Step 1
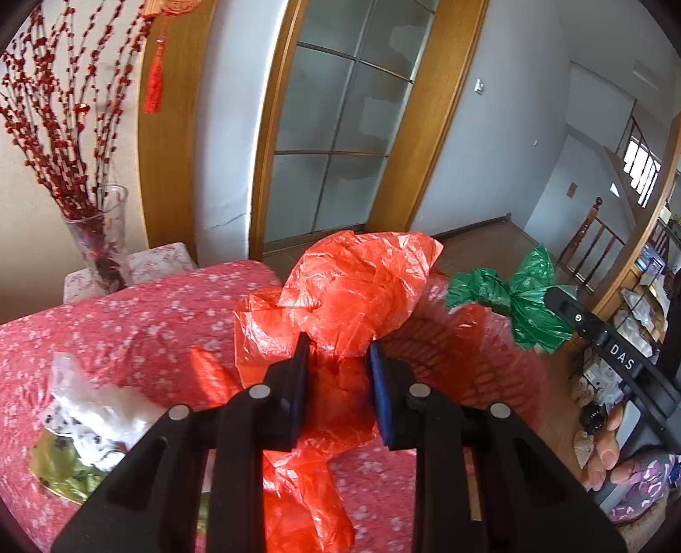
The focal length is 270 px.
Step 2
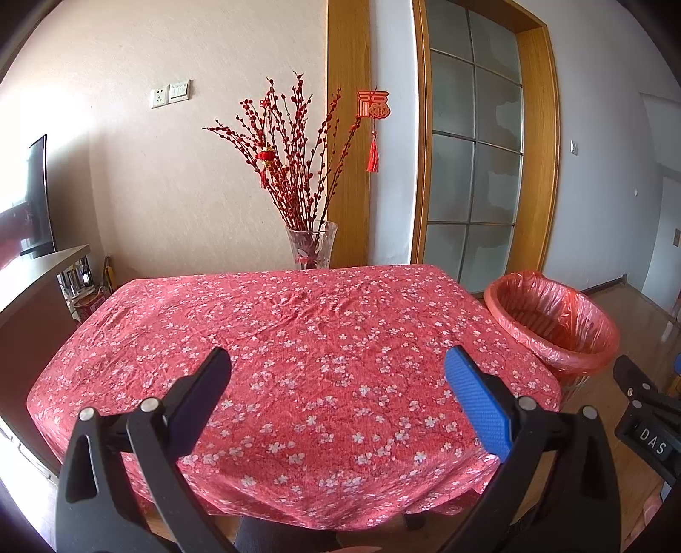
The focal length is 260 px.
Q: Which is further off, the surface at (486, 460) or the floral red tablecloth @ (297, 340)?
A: the floral red tablecloth @ (297, 340)
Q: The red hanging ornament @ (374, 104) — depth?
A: 44.0 centimeters
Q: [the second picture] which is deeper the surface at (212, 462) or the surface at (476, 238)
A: the surface at (476, 238)
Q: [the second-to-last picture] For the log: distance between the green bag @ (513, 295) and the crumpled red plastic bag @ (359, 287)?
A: 16.4 centimeters
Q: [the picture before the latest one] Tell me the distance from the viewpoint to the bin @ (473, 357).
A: 39.2 centimeters
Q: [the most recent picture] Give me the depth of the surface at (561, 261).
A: 137.3 centimeters
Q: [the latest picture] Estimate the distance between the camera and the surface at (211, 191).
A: 84.1 centimeters
